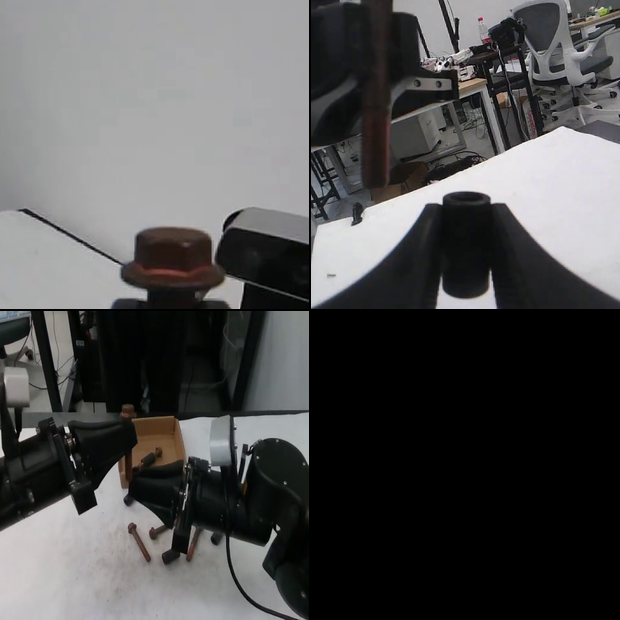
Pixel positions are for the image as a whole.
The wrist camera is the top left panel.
Prompt: Estimate the distance between the camera and point 158,139. (Unit: meters) Round it. Tell me briefly.
Response: Depth: 0.79 meters.

Prompt: At what distance from the camera does point 256,24 appear (meters)? Round it. Tell me briefly.
Response: The camera is 0.71 meters from point 256,24.

Prompt: How far away does point 215,26 sit from the point where this was shot (meters)? Round it. Tell me briefly.
Response: Depth: 0.74 meters.

